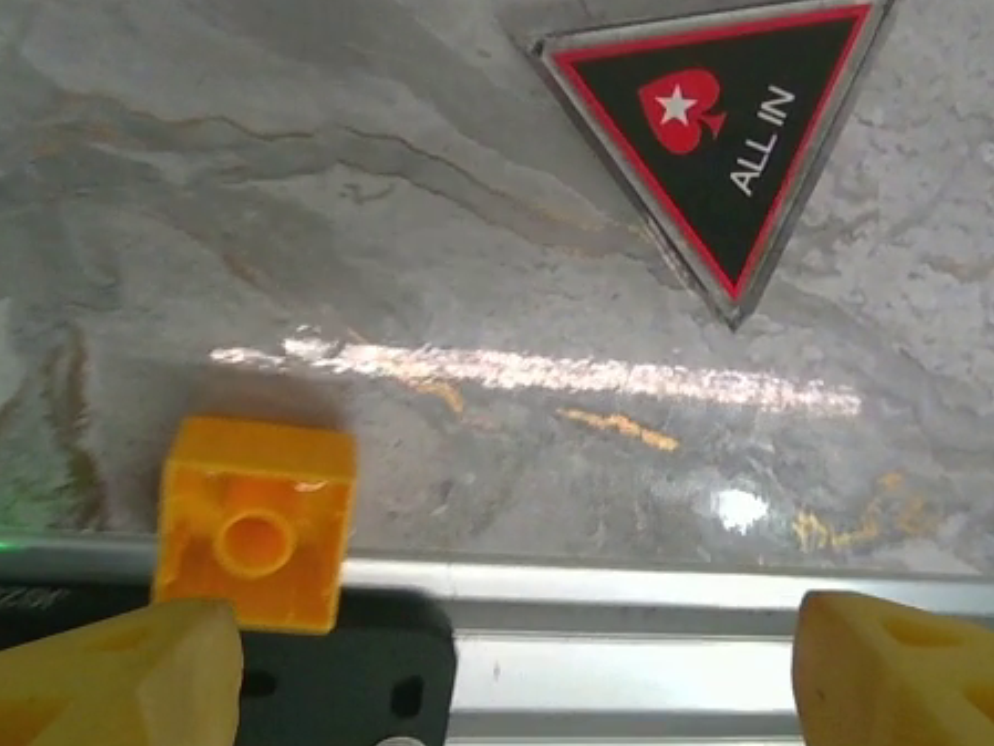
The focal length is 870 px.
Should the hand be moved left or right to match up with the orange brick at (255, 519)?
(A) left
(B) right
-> (A)
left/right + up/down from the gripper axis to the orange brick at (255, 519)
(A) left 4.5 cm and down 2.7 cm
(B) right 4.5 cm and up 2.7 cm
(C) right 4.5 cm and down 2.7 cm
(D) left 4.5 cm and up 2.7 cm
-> (A)
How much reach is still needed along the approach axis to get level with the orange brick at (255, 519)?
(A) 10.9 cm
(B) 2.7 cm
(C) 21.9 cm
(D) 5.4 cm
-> (D)
